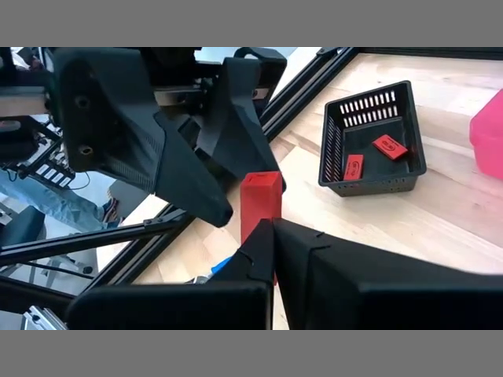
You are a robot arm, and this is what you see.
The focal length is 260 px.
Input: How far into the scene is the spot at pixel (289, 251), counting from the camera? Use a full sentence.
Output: The distance between the lens and the spot at pixel (289, 251) is 0.082 m.
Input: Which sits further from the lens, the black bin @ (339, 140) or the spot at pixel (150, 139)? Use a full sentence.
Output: Between the black bin @ (339, 140) and the spot at pixel (150, 139), the one that lies farther from the camera is the black bin @ (339, 140).
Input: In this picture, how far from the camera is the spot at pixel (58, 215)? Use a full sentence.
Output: The scene depth at the spot at pixel (58, 215) is 1.829 m.
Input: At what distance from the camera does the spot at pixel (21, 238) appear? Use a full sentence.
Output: The scene depth at the spot at pixel (21, 238) is 1.811 m.
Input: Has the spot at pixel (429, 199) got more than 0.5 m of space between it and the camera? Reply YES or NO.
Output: NO.
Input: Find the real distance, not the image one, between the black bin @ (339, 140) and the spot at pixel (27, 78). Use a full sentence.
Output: Measured in 3D, the distance from the black bin @ (339, 140) to the spot at pixel (27, 78) is 0.361 m.
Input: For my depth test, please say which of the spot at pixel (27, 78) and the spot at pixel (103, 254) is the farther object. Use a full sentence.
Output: Checking the spot at pixel (27, 78) against the spot at pixel (103, 254), the farther from the camera turns out to be the spot at pixel (103, 254).
